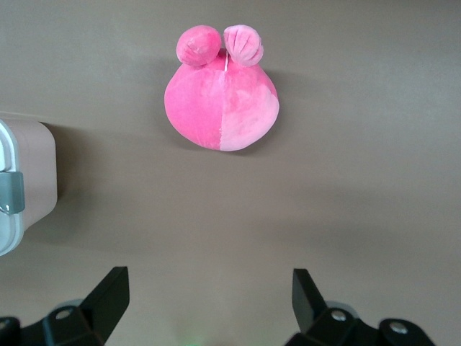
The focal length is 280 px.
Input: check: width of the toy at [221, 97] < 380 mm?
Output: yep
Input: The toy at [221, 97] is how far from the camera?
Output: about 384 mm
